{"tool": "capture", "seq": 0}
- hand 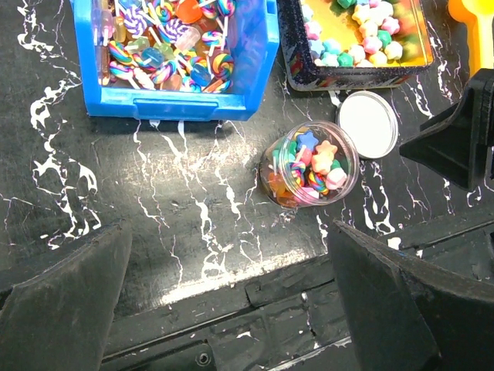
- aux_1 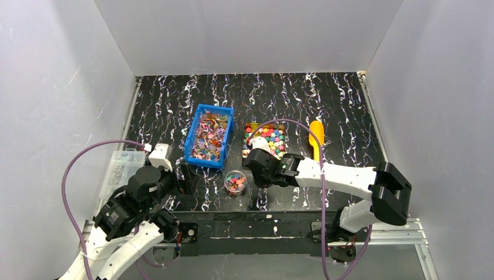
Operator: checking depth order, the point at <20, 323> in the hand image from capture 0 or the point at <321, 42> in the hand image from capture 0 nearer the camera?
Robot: point at <20, 323> in the hand image from capture 0
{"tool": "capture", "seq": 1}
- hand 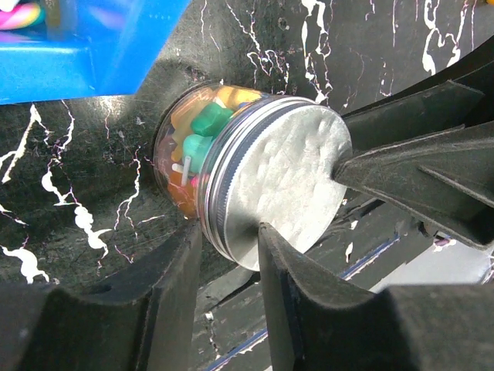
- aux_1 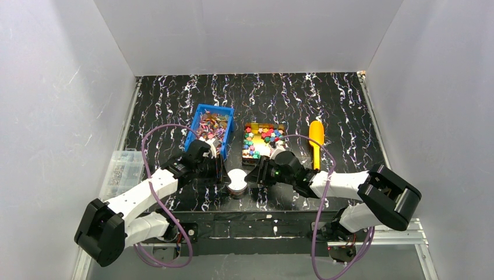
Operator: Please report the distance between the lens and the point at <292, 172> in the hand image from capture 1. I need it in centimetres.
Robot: 14.7
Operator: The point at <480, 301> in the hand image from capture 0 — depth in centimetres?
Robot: 6.3
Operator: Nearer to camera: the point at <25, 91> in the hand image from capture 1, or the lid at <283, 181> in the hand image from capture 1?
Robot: point at <25, 91> in the hand image from capture 1
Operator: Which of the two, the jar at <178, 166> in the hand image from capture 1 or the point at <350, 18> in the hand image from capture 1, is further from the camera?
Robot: point at <350, 18> in the hand image from capture 1
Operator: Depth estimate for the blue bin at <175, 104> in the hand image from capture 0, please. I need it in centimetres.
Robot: 29.4
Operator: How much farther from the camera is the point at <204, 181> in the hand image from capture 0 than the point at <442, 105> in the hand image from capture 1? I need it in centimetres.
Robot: 16.7
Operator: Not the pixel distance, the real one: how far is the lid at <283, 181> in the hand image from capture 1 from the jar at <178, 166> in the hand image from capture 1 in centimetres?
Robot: 4.8
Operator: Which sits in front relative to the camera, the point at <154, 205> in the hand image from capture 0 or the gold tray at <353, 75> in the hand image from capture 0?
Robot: point at <154, 205> in the hand image from capture 0
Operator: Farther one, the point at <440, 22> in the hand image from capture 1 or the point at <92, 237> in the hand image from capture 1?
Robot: point at <440, 22> in the hand image from capture 1
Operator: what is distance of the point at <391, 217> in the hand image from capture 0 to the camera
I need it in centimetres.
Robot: 41.7
